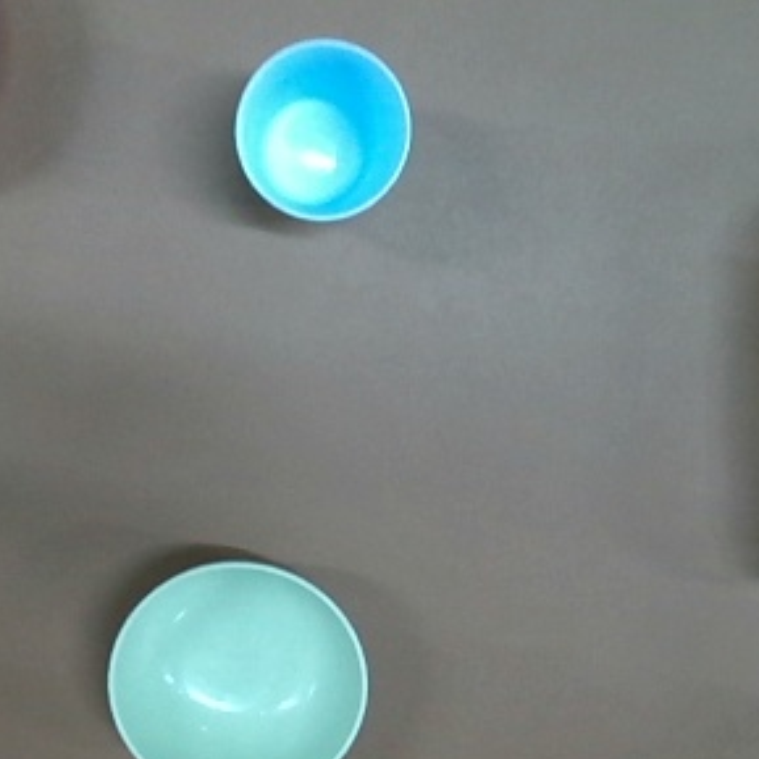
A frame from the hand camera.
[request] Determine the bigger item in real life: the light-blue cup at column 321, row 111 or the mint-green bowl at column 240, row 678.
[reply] the mint-green bowl
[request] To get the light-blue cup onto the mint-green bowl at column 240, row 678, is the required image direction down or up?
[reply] down
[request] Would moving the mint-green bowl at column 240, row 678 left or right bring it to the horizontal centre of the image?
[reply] right
